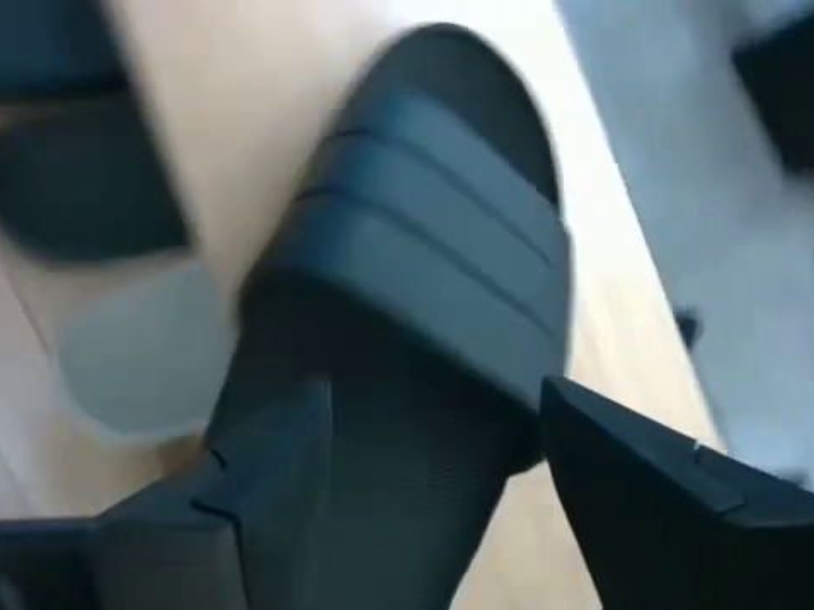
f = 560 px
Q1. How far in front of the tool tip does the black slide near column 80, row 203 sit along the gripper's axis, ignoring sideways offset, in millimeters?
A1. Along the tool axis, the black slide near column 80, row 203 sits beyond the tool tip by 171 millimeters.

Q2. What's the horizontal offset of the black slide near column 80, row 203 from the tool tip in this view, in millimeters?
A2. The left/right displacement of the black slide near column 80, row 203 relative to the tool tip is 162 millimeters to the left.

